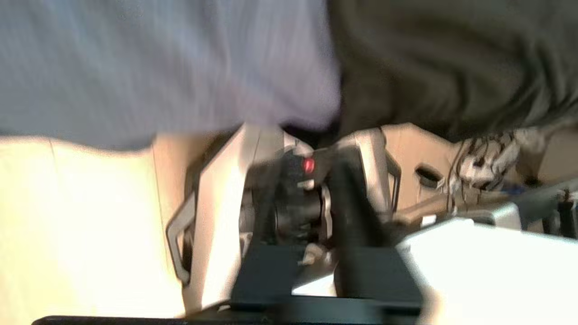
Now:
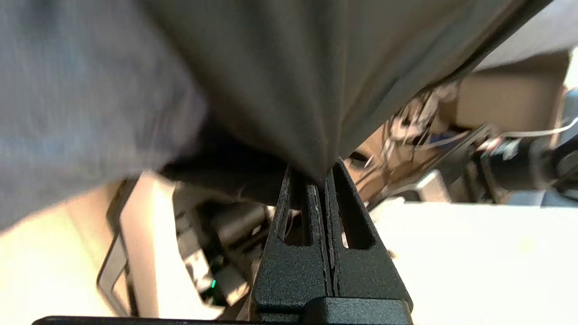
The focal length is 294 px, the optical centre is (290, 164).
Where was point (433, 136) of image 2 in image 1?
[506, 184]
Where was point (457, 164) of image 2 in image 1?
[539, 208]
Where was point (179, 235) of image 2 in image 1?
[242, 209]
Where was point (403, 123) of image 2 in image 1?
[476, 164]
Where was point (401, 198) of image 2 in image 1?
[470, 220]
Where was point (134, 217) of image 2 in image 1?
[210, 181]
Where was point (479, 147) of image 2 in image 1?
[569, 199]
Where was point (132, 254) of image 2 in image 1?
[200, 214]
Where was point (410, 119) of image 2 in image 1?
[484, 161]
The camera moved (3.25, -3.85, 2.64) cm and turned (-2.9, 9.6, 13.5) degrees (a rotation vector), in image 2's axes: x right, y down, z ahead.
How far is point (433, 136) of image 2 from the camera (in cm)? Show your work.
Same point in image 1: (506, 184)
Lens distortion: small
Corrected for the turn = (506, 184) rotated by (2.9, -9.6, -13.5) degrees = (436, 127)
Parallax in y = 127 - 136 = -9 px, too small to triangulate
Depth by eye ~ 127.6 cm
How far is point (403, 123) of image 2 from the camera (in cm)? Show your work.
Same point in image 1: (476, 164)
Lens distortion: small
Corrected for the turn = (476, 164) rotated by (2.9, -9.6, -13.5) degrees = (408, 115)
Parallax in y = 115 - 123 = -8 px, too small to triangulate
Depth by eye ~ 119.4 cm
